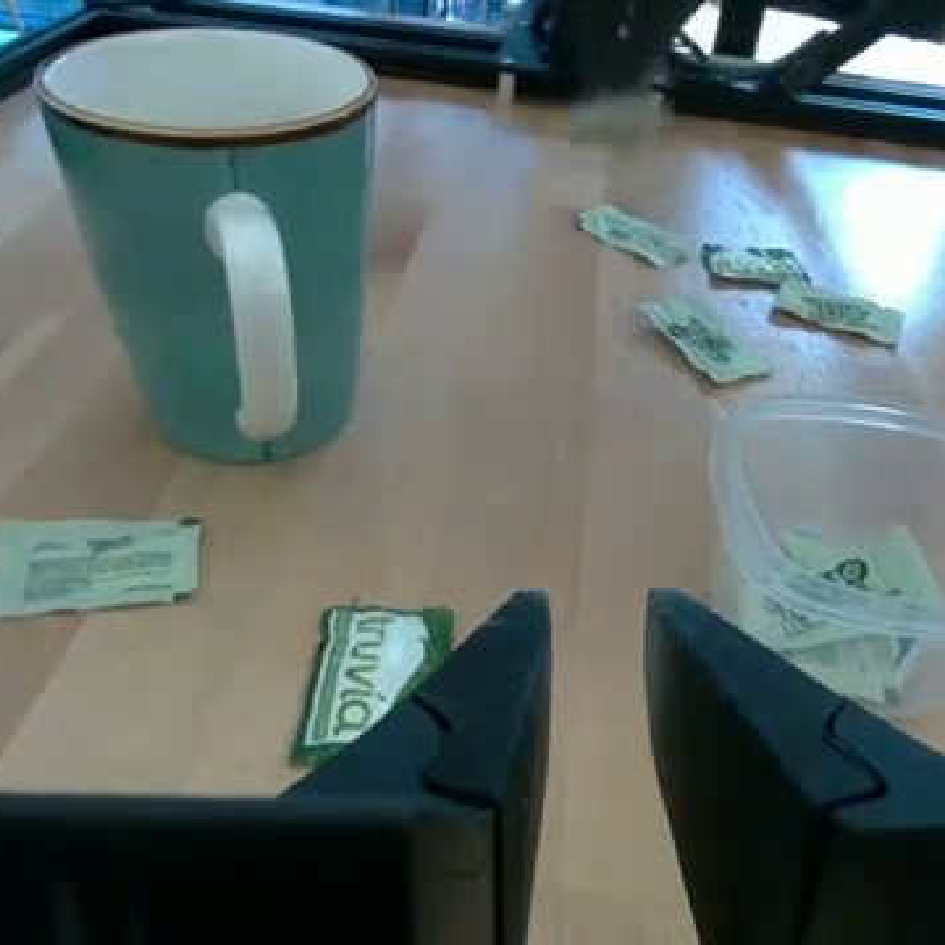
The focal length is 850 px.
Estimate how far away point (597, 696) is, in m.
0.237
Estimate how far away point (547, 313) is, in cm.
39.2
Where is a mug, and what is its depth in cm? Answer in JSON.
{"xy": [208, 122], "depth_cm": 22.0}
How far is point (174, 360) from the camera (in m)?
0.264
